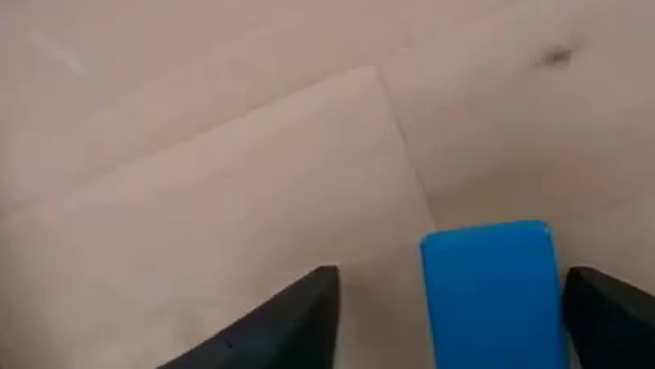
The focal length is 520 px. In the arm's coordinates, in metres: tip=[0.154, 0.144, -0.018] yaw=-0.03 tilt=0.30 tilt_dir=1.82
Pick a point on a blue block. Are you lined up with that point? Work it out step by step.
Blue block: at (493, 345)
Going straight down, the gripper lands at: (452, 296)
Gap right in the picture ≈ 0.007 m
Gap up in the picture ≈ -0.004 m
Picture right, in the arm's axes = (cos(yaw), sin(yaw)) = (cos(-0.03), sin(-0.03)) = (1.000, -0.030)
Picture up, in the arm's axes = (-sin(yaw), cos(yaw)) = (0.030, 1.000)
Move = gap right × picture right + gap up × picture up = 0.007 × (1.000, -0.030) + (-0.004) × (0.030, 1.000) = (0.007, -0.004) m
Goal = tip + move = (0.154, 0.144) + (0.007, -0.004) = (0.161, 0.140) m
Length of the move = √(0.007² + (-0.004)²) = 0.008 m
Lined up (within 0.02 m)? 0.008 < 0.02, so yes
